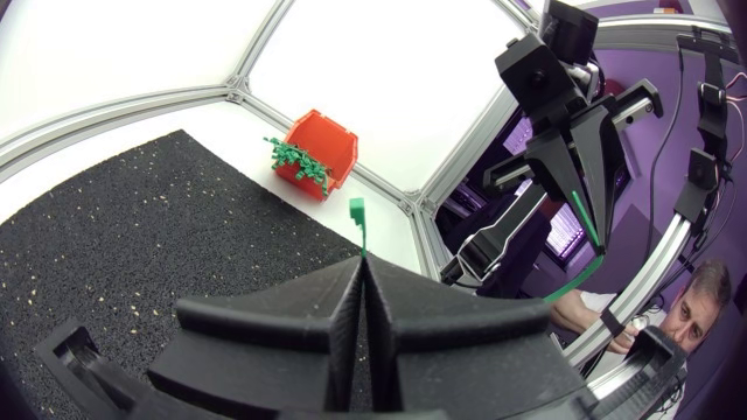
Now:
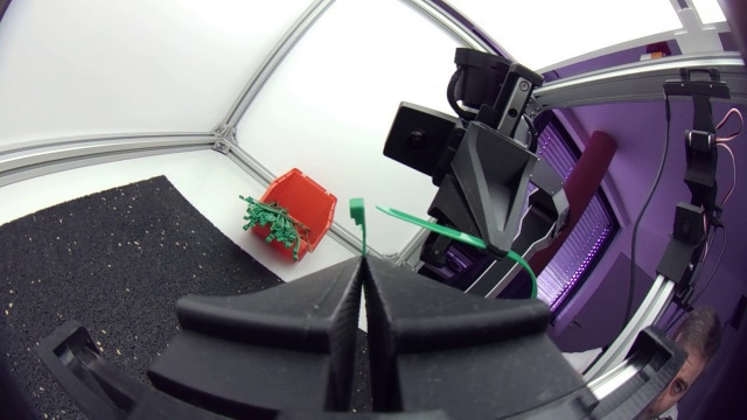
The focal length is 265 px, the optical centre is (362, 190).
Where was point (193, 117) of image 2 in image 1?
[204, 70]
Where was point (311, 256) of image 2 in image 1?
[338, 192]
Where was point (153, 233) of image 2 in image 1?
[178, 185]
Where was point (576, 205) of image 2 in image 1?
hidden
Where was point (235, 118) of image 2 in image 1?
[246, 68]
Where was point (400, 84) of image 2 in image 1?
[414, 22]
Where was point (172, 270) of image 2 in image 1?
[202, 218]
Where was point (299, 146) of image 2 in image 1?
[314, 88]
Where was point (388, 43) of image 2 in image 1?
out of view
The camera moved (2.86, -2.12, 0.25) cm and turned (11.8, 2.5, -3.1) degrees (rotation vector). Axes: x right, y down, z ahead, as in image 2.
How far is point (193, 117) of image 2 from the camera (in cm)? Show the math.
Same point in image 1: (204, 70)
Lens distortion: too large to triangulate
Depth by eye ≈ 58.4 cm
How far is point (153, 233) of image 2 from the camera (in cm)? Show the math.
Same point in image 1: (178, 185)
Lens distortion: too large to triangulate
Depth by eye ≈ 29.2 cm
